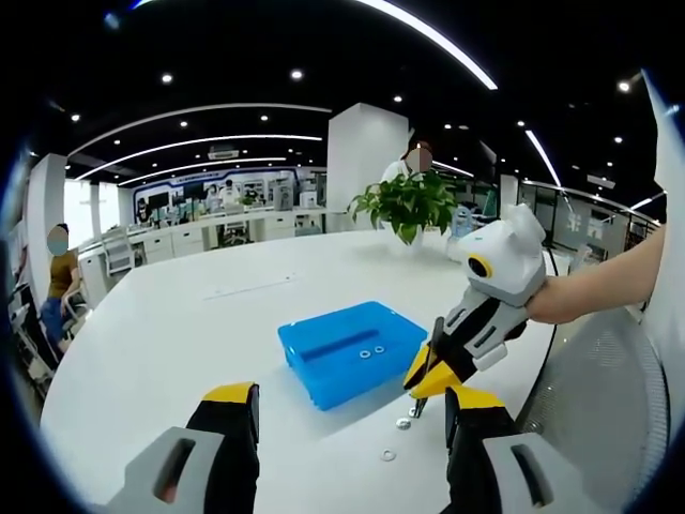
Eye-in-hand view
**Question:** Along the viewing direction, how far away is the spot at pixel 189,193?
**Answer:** 156 in

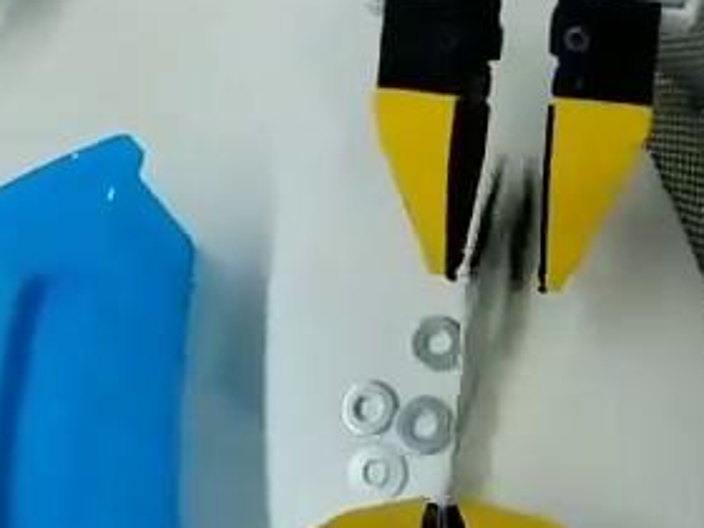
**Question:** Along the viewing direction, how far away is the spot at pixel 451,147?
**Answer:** 5 in

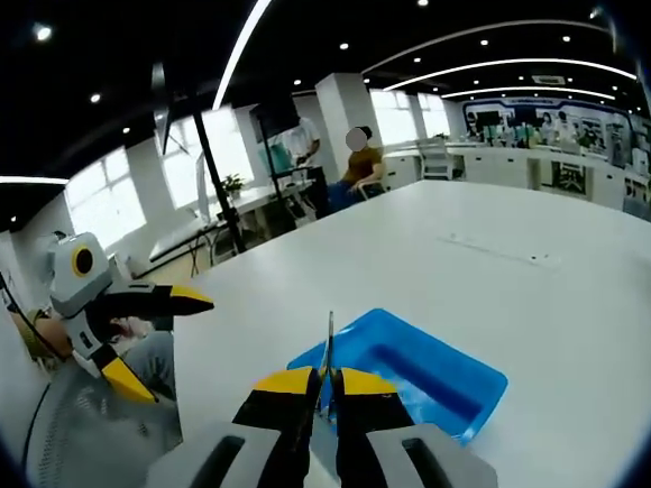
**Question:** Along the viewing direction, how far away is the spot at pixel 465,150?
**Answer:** 86 in

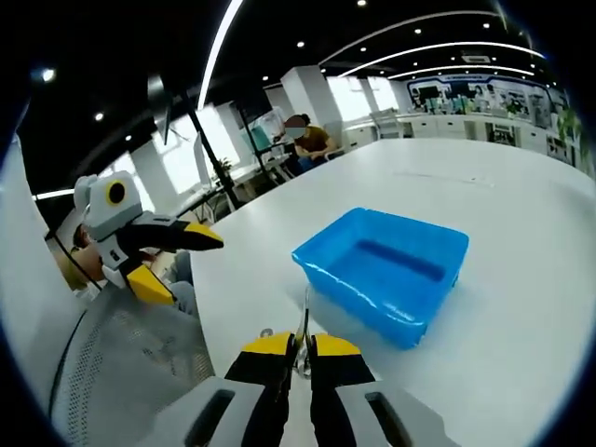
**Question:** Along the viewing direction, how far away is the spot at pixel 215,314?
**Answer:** 11 in

